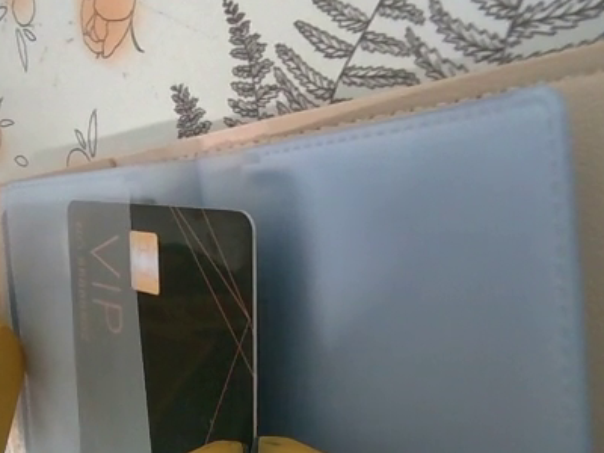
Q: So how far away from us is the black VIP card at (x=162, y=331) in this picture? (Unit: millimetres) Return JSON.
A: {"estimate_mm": 104}
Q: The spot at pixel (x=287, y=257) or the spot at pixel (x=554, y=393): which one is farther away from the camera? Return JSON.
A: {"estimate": "spot at pixel (x=287, y=257)"}
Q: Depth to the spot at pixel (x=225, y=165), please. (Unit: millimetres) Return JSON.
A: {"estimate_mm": 105}
